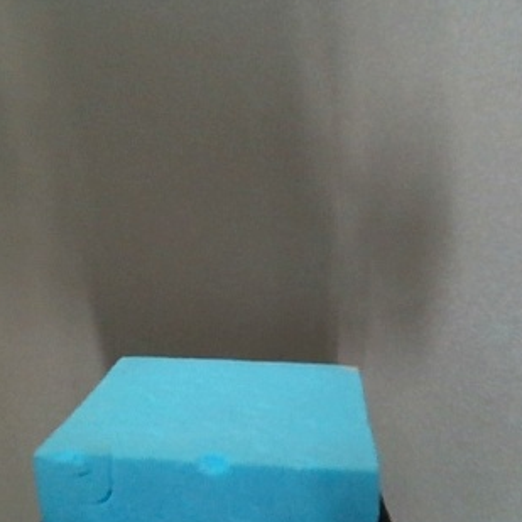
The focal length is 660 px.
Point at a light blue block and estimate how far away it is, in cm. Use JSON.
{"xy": [208, 489], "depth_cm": 11.3}
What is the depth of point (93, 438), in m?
0.12
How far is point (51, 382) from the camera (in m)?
0.21
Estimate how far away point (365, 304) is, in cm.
18.4
